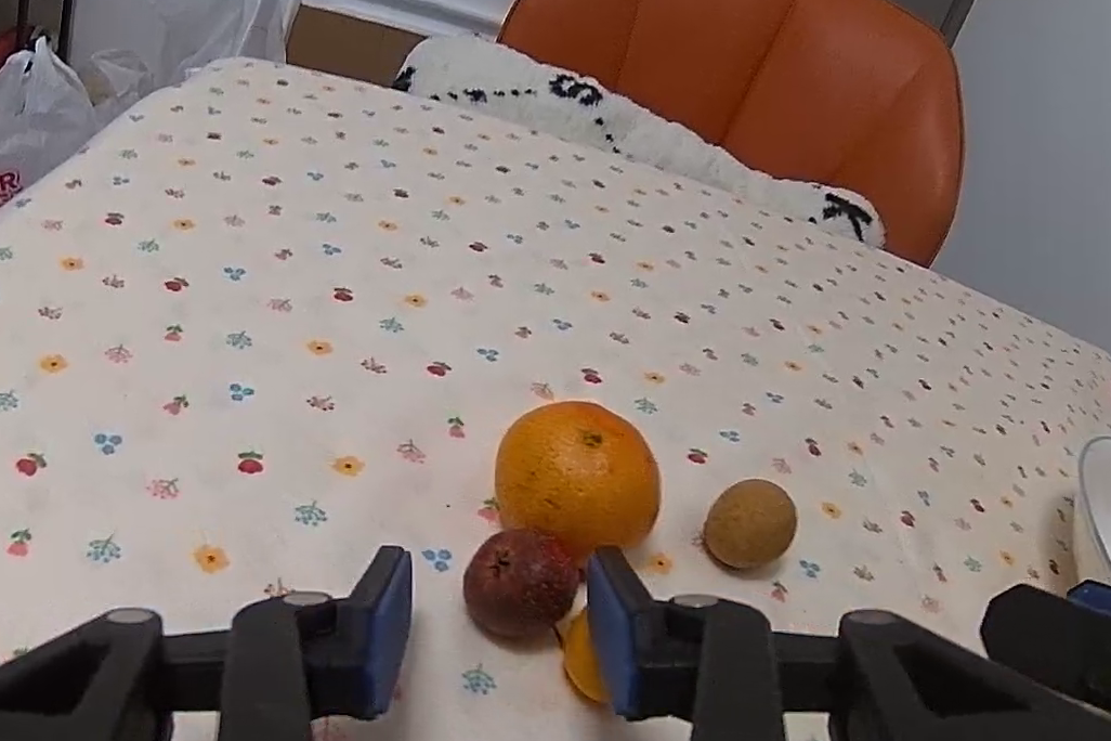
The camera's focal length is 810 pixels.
For the tan round fruit at pixel 749,528, the width is 2.7 centimeters.
In this photo, of the tan round fruit at pixel 749,528 and the dark red fruit at pixel 521,581, the more distant one is the tan round fruit.
The large orange appears at a camera distance of 18.9 centimeters.
The real-world distance between the large orange at pixel 575,473 and the tan round fruit at pixel 749,528 is approximately 6.0 centimeters.
